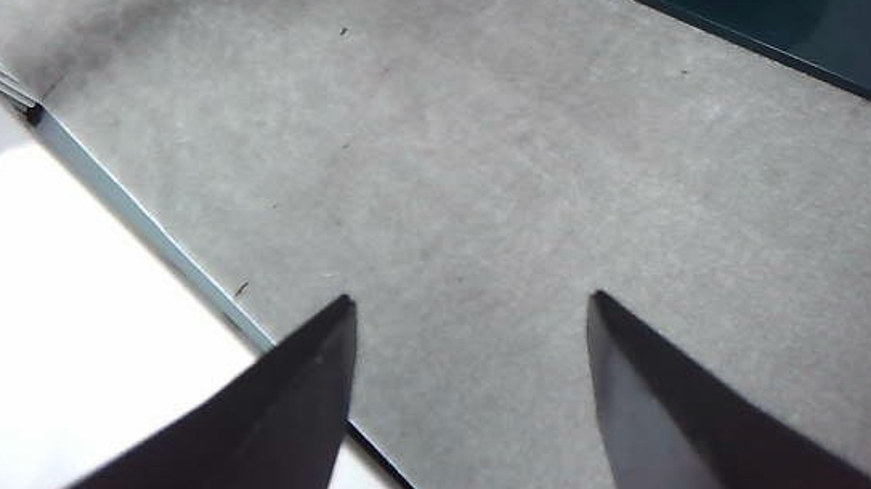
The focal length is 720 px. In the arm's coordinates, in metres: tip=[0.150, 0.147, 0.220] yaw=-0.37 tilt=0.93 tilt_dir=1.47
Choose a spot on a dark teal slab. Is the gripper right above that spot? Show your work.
Dark teal slab: at (860, 8)
Going straight down, the gripper lands at: (636, 453)
Offset right in the picture ≈ 0.123 m
Offset up in the picture ≈ 0.186 m
Picture right, in the arm's axes = (cos(yaw), sin(yaw)) = (cos(-0.37), sin(-0.37)) = (0.932, -0.362)
Picture up, in the arm's axes = (-sin(yaw), cos(yaw)) = (0.362, 0.932)
Move = offset right * picture right + offset up * picture up = 0.123 * (0.932, -0.362) + 0.186 * (0.362, 0.932) = (0.182, 0.129) m
Target = tip + move = (0.150, 0.147) + (0.182, 0.129) = (0.332, 0.276) m
Distance to move = sqrt(0.182^2 + 0.129^2) = 0.223 m
Lined up (within 0.02 m)? 0.223 >= 0.02, so no
